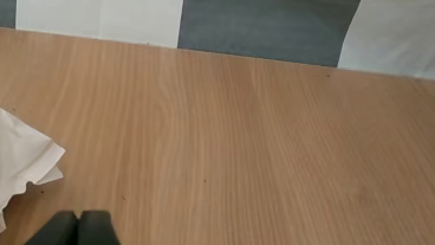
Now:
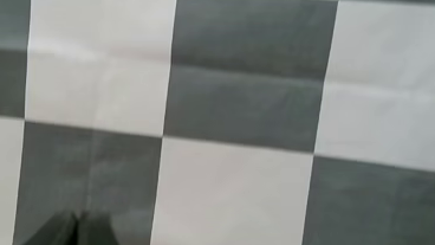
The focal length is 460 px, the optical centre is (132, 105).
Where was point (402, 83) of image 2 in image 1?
out of view
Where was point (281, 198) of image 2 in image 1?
out of view
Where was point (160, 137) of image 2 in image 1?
out of view
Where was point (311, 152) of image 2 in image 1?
out of view
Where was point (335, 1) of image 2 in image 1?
out of view
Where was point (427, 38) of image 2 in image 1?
out of view
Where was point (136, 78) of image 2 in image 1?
out of view
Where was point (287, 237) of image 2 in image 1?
out of view
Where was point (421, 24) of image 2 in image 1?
out of view
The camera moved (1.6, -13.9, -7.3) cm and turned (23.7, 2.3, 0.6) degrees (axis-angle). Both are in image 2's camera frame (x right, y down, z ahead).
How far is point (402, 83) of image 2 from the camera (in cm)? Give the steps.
In image 1: out of view, so can't triangulate
Depth ≈ 43.9 cm
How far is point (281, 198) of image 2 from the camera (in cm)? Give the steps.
In image 1: out of view, so can't triangulate
Depth ≈ 47.0 cm
